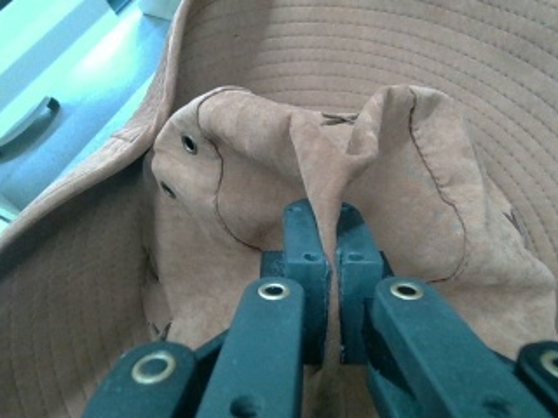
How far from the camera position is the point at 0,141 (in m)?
1.699

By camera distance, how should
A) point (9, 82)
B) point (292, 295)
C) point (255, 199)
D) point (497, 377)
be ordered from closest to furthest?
point (497, 377), point (292, 295), point (255, 199), point (9, 82)

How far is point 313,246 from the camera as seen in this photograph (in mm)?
88

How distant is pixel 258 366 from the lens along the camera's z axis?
2.18 inches

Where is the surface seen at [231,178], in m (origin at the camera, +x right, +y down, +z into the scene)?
(-0.017, -0.011, 0.135)

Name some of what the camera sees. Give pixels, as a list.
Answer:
- crown fabric [328, 175]

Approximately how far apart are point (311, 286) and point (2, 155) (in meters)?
2.082

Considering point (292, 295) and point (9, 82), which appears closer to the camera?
point (292, 295)

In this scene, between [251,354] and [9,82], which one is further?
[9,82]

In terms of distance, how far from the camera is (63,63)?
1320 millimetres

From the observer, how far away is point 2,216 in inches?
50.84

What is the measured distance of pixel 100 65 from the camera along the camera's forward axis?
1.844 m

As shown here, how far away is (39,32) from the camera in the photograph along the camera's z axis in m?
1.221

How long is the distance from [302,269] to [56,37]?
1521 mm

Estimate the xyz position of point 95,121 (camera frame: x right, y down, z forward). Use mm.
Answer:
(-814, -389, 1668)

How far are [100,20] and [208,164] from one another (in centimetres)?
150.0

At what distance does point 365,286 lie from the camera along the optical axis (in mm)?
82
